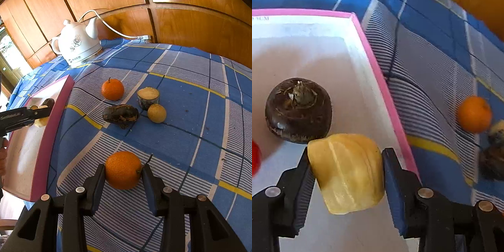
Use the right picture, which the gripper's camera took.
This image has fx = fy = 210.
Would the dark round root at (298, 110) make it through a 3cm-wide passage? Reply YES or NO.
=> NO
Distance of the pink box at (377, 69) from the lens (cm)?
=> 14.9
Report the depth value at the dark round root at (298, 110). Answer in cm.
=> 12.0
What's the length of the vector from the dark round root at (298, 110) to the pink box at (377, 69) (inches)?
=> 2.6
